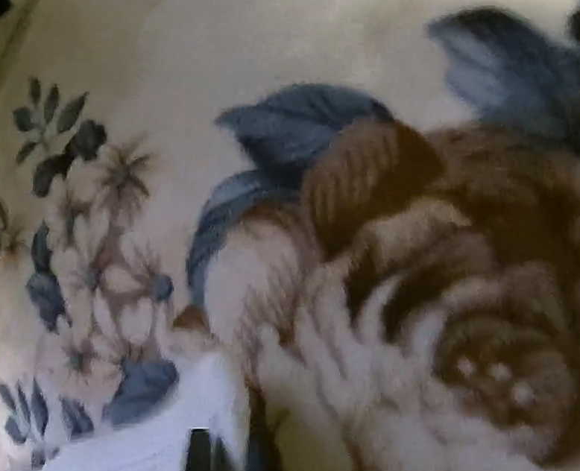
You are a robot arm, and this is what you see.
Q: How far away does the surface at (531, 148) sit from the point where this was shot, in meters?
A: 0.11 meters, roughly.
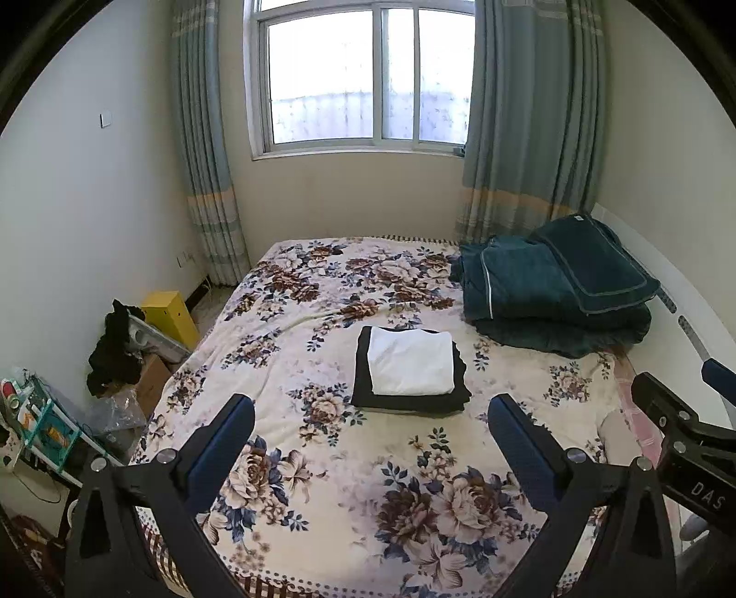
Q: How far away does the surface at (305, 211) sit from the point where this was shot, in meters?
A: 1.68 meters, roughly.
